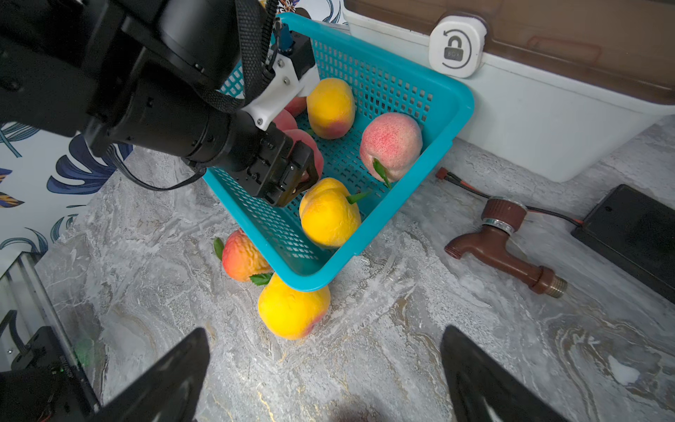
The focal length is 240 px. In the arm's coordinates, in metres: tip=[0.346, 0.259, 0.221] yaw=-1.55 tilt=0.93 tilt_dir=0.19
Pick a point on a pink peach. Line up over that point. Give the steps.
Pink peach: at (392, 135)
Spot straight below the gripper: (368, 333)
Error right in the picture ≈ 0.048 m
Error up in the picture ≈ 0.190 m
Picture right, in the arm's axes = (cos(yaw), sin(yaw)) = (cos(-1.55), sin(-1.55)) = (0.021, -1.000)
Picture up, in the arm's axes = (-sin(yaw), cos(yaw)) = (1.000, 0.021)
Move = error right × picture right + error up × picture up = 0.048 × (0.021, -1.000) + 0.190 × (1.000, 0.021) = (0.191, -0.044) m
New position = tip + move = (0.346, 0.259) + (0.191, -0.044) = (0.537, 0.215) m
Distance to move = √(0.191² + (-0.044)²) = 0.196 m
Already lined up (within 0.02 m)? 0.196 ≥ 0.02, so no
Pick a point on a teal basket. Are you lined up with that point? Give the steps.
Teal basket: at (392, 84)
Spot straight below the gripper: (368, 333)
Error right in the picture ≈ 0.057 m
Error up in the picture ≈ 0.266 m
Picture right, in the arm's axes = (cos(yaw), sin(yaw)) = (cos(-1.55), sin(-1.55)) = (0.021, -1.000)
Picture up, in the arm's axes = (-sin(yaw), cos(yaw)) = (1.000, 0.021)
Move = error right × picture right + error up × picture up = 0.057 × (0.021, -1.000) + 0.266 × (1.000, 0.021) = (0.267, -0.051) m
New position = tip + move = (0.346, 0.259) + (0.267, -0.051) = (0.613, 0.208) m
Distance to move = √(0.267² + (-0.051)²) = 0.272 m
Lined up (within 0.02 m)? 0.272 ≥ 0.02, so no
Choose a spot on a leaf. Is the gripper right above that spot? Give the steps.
Leaf: at (378, 166)
Spot straight below the gripper: (368, 333)
Error right in the picture ≈ 0.030 m
Error up in the picture ≈ 0.172 m
Picture right, in the arm's axes = (cos(yaw), sin(yaw)) = (cos(-1.55), sin(-1.55)) = (0.021, -1.000)
Picture up, in the arm's axes = (-sin(yaw), cos(yaw)) = (1.000, 0.021)
Move = error right × picture right + error up × picture up = 0.030 × (0.021, -1.000) + 0.172 × (1.000, 0.021) = (0.173, -0.026) m
New position = tip + move = (0.346, 0.259) + (0.173, -0.026) = (0.519, 0.233) m
Distance to move = √(0.173² + (-0.026)²) = 0.175 m
Lined up (within 0.02 m)? 0.175 ≥ 0.02, so no
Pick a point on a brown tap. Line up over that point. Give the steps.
Brown tap: at (505, 213)
Spot straight below the gripper: (368, 333)
Error right in the picture ≈ 0.157 m
Error up in the picture ≈ 0.110 m
Picture right, in the arm's axes = (cos(yaw), sin(yaw)) = (cos(-1.55), sin(-1.55)) = (0.021, -1.000)
Picture up, in the arm's axes = (-sin(yaw), cos(yaw)) = (1.000, 0.021)
Move = error right × picture right + error up × picture up = 0.157 × (0.021, -1.000) + 0.110 × (1.000, 0.021) = (0.113, -0.155) m
New position = tip + move = (0.346, 0.259) + (0.113, -0.155) = (0.459, 0.104) m
Distance to move = √(0.113² + (-0.155)²) = 0.192 m
Already lined up (within 0.02 m)? 0.192 ≥ 0.02, so no
